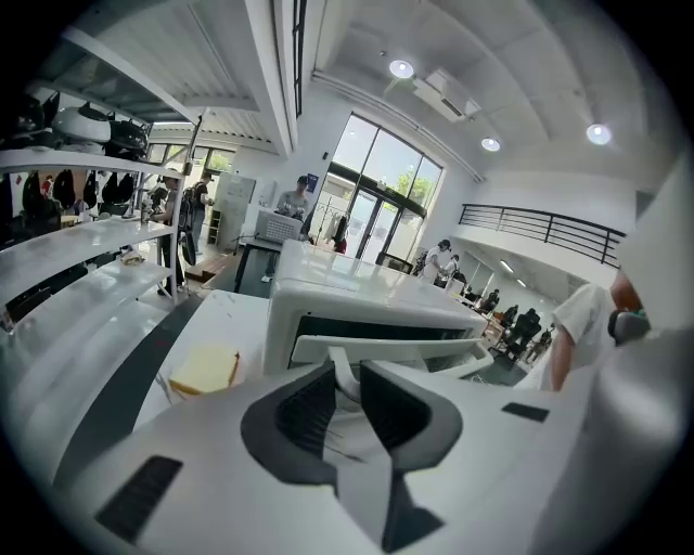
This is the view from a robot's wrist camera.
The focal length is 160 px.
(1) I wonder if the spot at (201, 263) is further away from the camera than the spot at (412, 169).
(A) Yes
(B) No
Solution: B
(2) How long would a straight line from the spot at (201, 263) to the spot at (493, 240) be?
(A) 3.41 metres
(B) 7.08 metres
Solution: B
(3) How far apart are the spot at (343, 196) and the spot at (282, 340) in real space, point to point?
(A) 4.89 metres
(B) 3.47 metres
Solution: A
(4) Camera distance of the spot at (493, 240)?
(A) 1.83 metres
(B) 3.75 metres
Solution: B
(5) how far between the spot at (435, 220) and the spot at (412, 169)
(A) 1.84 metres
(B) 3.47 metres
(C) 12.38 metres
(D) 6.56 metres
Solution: A
